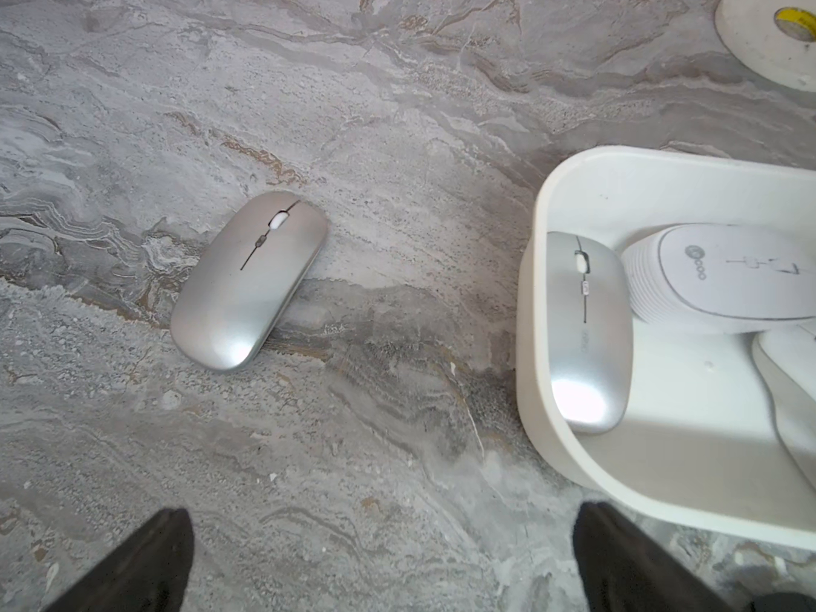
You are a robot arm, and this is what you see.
Right now, the silver mouse at (249, 279) is 15.8 centimetres from the gripper tips.
